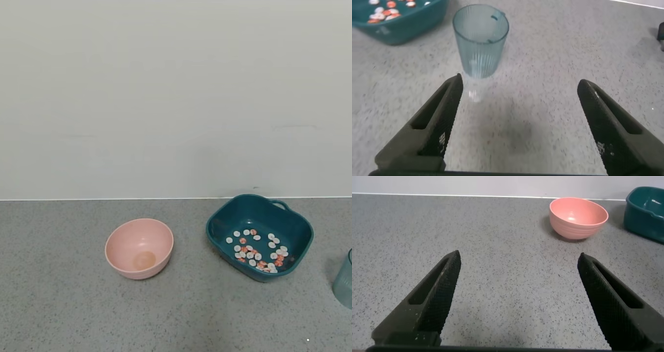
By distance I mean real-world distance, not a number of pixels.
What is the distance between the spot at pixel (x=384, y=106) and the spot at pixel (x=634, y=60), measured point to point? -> Looks like 588 mm.
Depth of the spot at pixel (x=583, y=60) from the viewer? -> It's roughly 391 mm from the lens.
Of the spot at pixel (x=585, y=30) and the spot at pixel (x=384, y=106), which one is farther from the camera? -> Looks like the spot at pixel (x=585, y=30).
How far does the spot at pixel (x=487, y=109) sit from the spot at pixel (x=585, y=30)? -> I get 365 mm.
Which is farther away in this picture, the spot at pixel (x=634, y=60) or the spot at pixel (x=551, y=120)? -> I'd go with the spot at pixel (x=634, y=60).
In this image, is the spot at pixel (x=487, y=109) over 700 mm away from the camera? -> no
